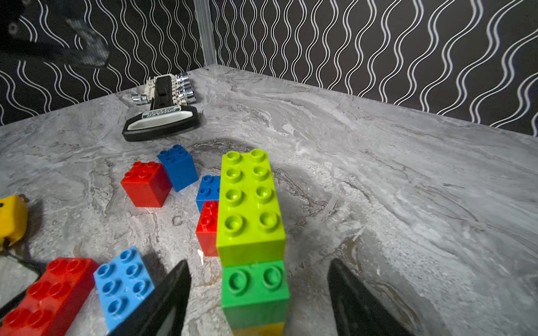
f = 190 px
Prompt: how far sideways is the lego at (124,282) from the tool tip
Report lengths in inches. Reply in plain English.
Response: Taken left-right from the claw, the lego at (124,282) is located 4.1 in left.

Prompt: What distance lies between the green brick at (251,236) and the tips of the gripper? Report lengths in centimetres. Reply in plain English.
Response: The green brick at (251,236) sits 2.3 cm from the gripper's fingertips.

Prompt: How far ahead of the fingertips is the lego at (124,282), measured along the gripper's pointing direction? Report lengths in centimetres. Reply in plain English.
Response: Ignoring sideways offset, the lego at (124,282) is ahead of the fingertips along the tool axis by 2.8 cm.

